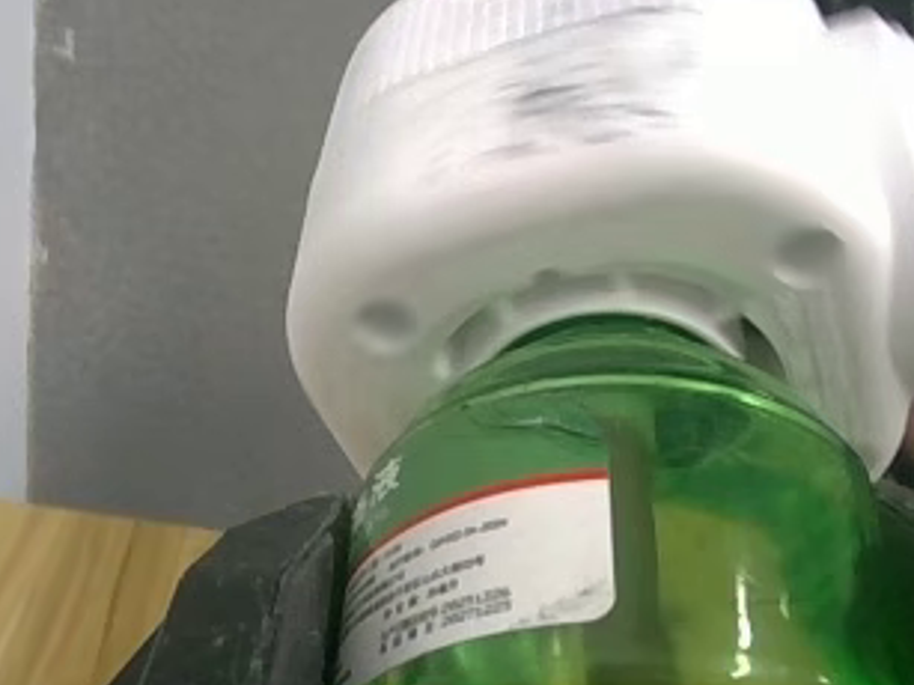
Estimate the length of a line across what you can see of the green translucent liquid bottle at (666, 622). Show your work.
Physical span ≈ 3.7 cm
Edges: (343, 622), (885, 622)
Apparent span = 885 - 343 = 542 px
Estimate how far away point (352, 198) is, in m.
0.099
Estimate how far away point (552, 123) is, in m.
0.094
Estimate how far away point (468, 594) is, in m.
0.075
